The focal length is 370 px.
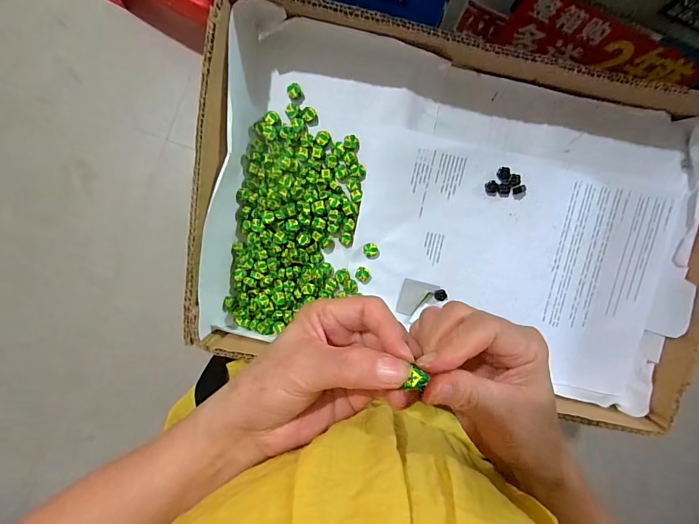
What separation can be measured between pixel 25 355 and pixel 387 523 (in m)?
0.846

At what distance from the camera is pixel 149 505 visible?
0.228m

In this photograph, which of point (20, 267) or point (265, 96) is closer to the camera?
point (265, 96)

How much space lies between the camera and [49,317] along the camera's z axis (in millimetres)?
737

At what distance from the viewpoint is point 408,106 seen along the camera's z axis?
0.326 meters

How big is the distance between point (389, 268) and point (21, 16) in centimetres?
89.4

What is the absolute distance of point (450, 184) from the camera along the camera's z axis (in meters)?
0.339

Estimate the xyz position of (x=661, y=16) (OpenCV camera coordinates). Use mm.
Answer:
(277, -218, 313)

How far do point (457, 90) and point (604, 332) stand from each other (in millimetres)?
274

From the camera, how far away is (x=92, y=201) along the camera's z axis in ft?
2.467

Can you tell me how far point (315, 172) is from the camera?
0.333 metres

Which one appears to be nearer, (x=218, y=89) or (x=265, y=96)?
(x=218, y=89)

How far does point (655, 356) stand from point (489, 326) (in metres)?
0.268

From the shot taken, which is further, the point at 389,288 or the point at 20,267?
the point at 20,267

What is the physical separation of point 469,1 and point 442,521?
470 millimetres

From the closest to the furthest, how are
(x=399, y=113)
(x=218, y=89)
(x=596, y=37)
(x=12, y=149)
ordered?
(x=218, y=89), (x=399, y=113), (x=596, y=37), (x=12, y=149)

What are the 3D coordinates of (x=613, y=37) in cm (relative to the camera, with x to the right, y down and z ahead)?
(26.3, -22.3, 35.3)

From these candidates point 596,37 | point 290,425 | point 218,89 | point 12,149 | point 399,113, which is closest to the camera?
point 290,425

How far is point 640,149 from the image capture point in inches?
12.85

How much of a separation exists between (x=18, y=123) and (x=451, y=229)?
84.3cm

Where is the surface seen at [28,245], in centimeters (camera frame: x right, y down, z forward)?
(-59.9, -3.2, 73.7)

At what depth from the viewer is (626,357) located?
351 millimetres

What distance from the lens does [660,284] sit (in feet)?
1.091
